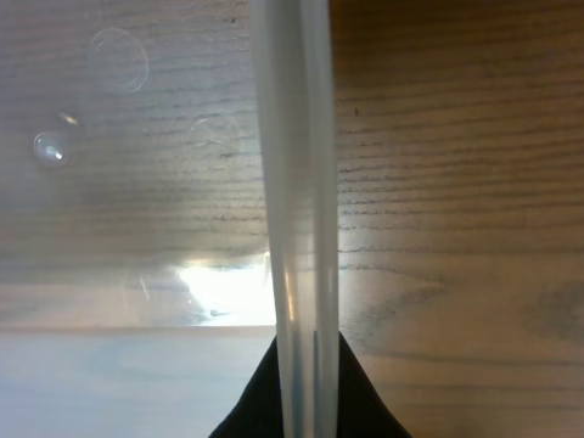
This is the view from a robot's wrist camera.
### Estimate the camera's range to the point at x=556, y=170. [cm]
14.8 centimetres

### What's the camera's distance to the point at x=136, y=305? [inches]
7.8 inches

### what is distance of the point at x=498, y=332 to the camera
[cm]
19.2 centimetres

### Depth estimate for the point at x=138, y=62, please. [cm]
13.9 centimetres

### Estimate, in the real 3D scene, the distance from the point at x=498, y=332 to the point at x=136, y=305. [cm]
18.0 centimetres

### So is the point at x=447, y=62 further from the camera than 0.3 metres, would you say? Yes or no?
no

